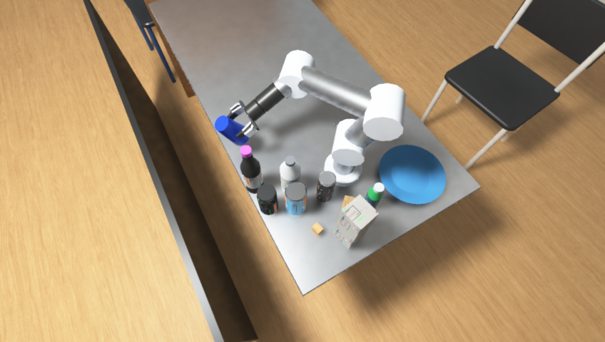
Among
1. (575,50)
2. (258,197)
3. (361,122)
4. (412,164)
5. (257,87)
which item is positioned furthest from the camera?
(575,50)

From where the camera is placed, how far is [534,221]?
1718 mm

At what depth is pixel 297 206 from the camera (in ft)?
3.056

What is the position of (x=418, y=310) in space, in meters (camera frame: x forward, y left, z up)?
(1.491, -0.562, -0.676)

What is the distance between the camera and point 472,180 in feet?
3.527

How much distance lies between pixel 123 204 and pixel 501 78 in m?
2.134

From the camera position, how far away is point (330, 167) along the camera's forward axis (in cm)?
104.6

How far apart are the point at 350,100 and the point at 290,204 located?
0.354m

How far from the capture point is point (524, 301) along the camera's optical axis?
152.0 centimetres

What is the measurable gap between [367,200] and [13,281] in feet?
5.790

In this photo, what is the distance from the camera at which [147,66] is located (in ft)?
7.203

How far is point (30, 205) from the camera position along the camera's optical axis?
1.692 m

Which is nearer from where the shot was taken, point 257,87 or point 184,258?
point 184,258

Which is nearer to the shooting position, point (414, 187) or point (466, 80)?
point (414, 187)

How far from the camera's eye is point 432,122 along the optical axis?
2024 mm

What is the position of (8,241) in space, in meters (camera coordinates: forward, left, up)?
(1.599, 1.525, -0.365)

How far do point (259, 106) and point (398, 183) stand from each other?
534mm

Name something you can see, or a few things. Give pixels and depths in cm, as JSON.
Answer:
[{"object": "plate", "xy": [412, 174], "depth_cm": 107.7}, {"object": "box", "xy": [354, 221], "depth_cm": 78.3}, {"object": "bottle", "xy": [290, 172], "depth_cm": 91.4}]
